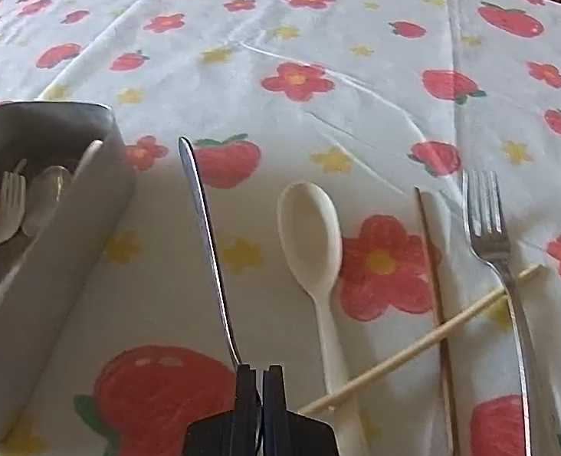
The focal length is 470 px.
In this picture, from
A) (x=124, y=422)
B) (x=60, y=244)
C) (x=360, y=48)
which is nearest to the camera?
(x=124, y=422)

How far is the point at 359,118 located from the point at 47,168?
0.728 feet

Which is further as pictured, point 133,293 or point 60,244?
point 133,293

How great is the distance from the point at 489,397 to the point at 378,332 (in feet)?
0.216

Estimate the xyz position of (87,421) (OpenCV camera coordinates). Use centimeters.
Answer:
(-9.4, 9.4, 20.3)

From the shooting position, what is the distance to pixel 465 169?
30.1 centimetres

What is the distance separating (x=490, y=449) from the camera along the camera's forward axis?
0.614 feet

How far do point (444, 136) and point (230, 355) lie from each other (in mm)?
216

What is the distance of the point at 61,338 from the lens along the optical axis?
232 millimetres

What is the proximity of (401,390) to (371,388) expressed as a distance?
1.5 centimetres

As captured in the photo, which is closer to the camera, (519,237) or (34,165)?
(519,237)

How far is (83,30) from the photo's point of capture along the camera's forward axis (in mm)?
474

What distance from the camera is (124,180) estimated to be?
0.282 m

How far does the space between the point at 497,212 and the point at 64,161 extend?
0.298m

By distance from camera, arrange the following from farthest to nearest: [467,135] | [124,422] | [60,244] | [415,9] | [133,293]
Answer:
[415,9], [467,135], [133,293], [60,244], [124,422]

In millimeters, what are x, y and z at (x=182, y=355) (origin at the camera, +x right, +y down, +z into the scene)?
(-49, 63, 225)

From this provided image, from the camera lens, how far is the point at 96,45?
17.34 inches

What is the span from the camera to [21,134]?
12.05 inches

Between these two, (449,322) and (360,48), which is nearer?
(449,322)

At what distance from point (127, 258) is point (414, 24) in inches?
14.26

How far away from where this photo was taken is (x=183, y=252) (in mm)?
266

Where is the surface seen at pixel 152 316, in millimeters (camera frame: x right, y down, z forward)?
(-68, 46, 240)

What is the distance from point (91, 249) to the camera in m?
0.256
